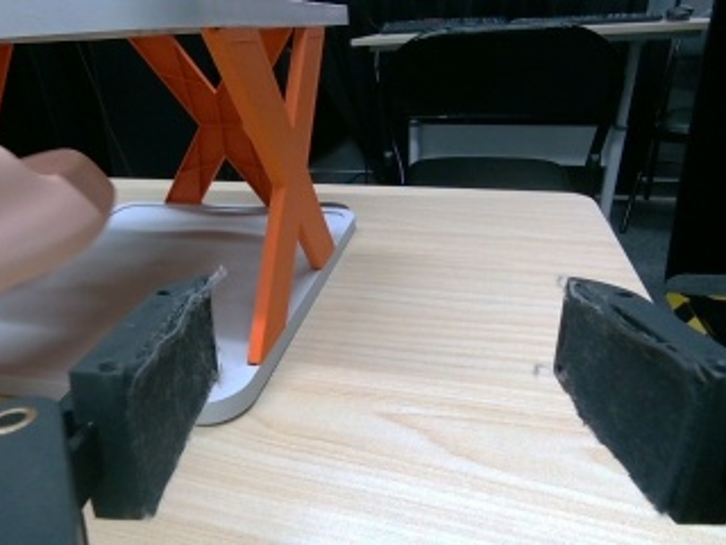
Q: I'm trying to tell which is farther from the camera, the spot at pixel (x=513, y=173) or the spot at pixel (x=339, y=443).
A: the spot at pixel (x=513, y=173)
Q: Estimate the distance between the camera and the spot at pixel (x=554, y=487).
A: 18.9 centimeters
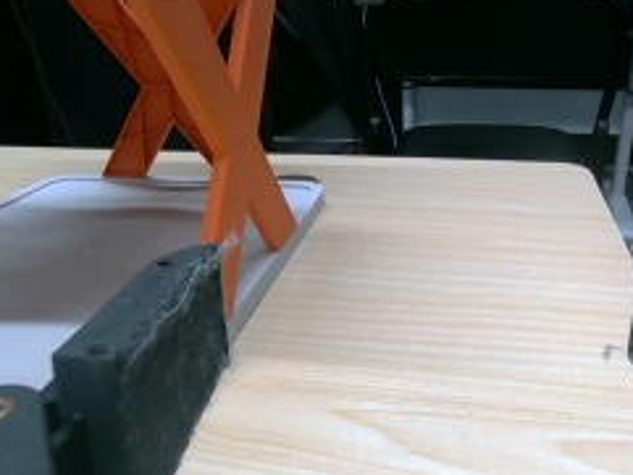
Q: I'm trying to tell which is farther from the camera, the spot at pixel (x=193, y=82) or the spot at pixel (x=313, y=206).
A: the spot at pixel (x=313, y=206)
Q: Estimate the distance between the camera and the spot at pixel (x=348, y=208).
A: 42.2 centimeters
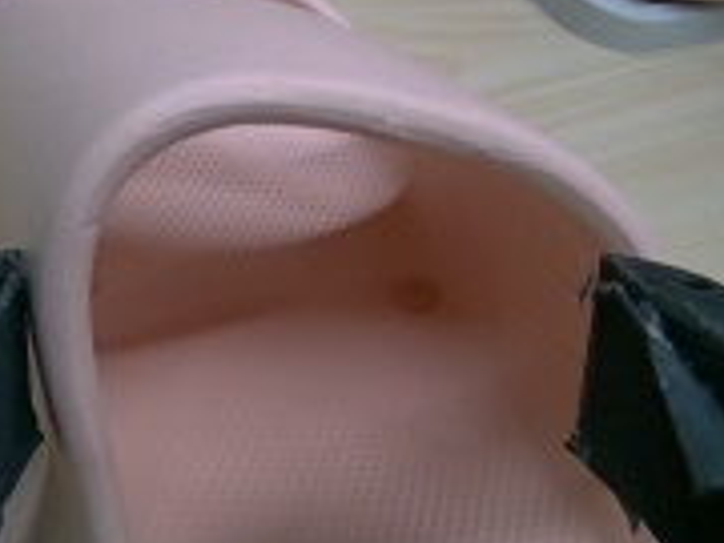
Q: I'm trying to tell which is farther from the camera, the spot at pixel (x=508, y=50) or the spot at pixel (x=605, y=368).
A: the spot at pixel (x=508, y=50)
Q: Estimate the distance between the camera and the spot at pixel (x=460, y=42).
A: 28.1 centimeters
